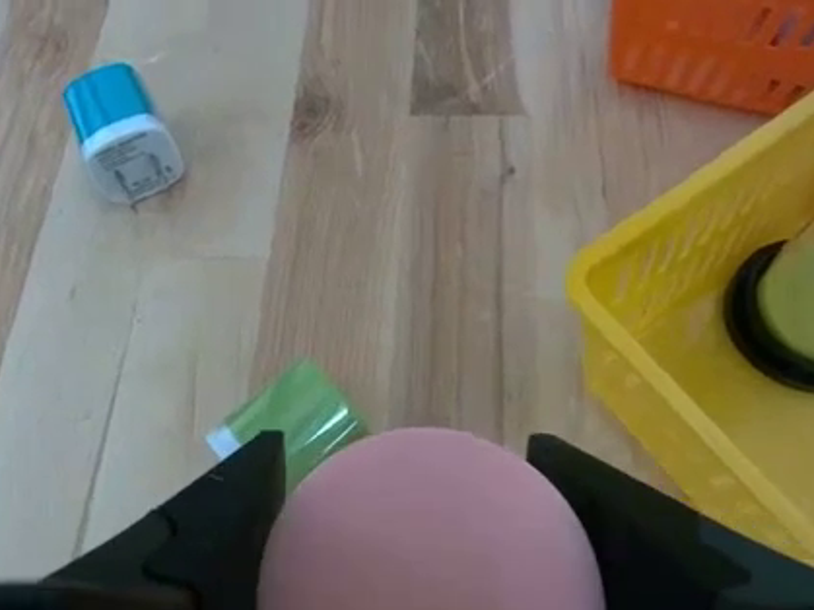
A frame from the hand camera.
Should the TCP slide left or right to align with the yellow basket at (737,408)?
Right.
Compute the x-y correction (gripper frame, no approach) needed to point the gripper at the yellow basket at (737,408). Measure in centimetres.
Right 9.8 centimetres; down 2.0 centimetres.
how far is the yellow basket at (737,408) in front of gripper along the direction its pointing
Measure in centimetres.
6.4 centimetres.
